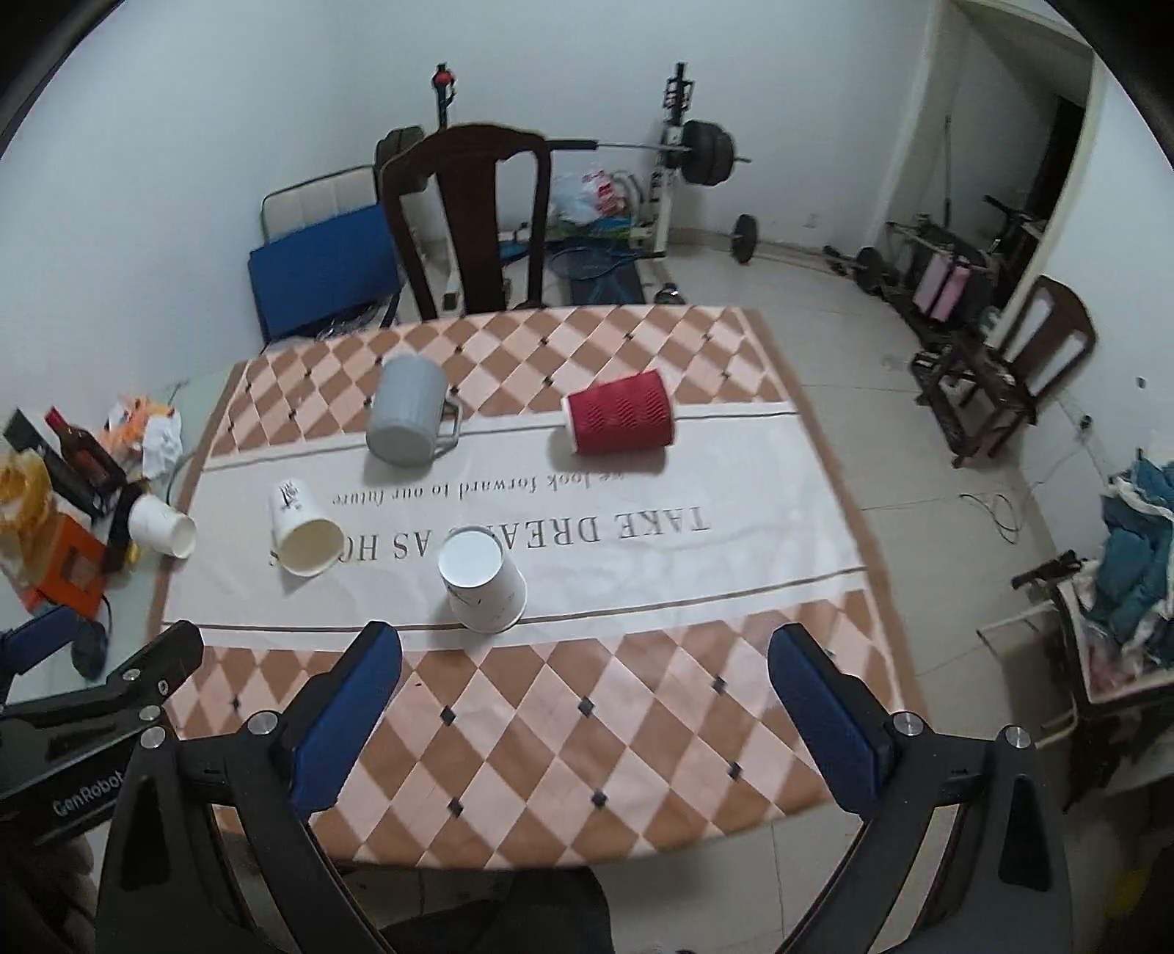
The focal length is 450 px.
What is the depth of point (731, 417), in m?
0.537
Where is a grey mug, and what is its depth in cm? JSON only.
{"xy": [408, 420], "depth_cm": 42.7}
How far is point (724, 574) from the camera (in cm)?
42.4
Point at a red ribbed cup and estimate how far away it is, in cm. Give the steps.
Pixel: (621, 420)
Edge pixels: (569, 432), (673, 404)
Size in the image = sqrt((673 - 569)**2 + (432 - 404)**2) = 108 px
Physical size ~ 10.8 cm
Depth = focal length * physical size / size in the image = 450 * 10.8 / 108 = 45.0 cm
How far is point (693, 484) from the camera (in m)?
0.481
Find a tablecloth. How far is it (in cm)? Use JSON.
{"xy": [698, 557], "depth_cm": 43.4}
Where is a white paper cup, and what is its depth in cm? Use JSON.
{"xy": [483, 583], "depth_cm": 32.4}
